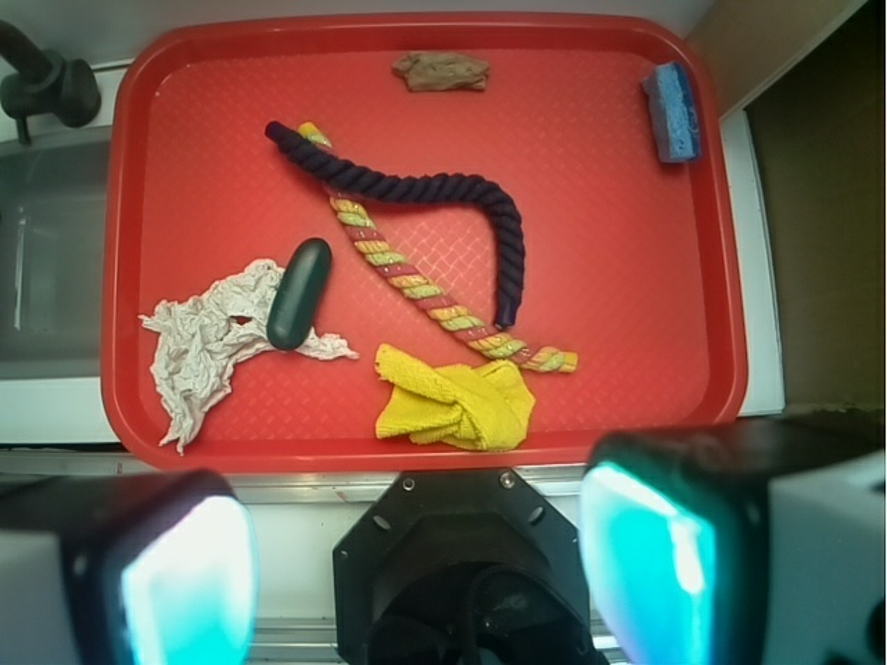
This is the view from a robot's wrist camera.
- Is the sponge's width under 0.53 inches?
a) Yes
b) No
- b
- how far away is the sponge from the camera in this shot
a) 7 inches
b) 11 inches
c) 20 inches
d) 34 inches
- b
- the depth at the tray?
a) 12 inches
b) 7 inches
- a
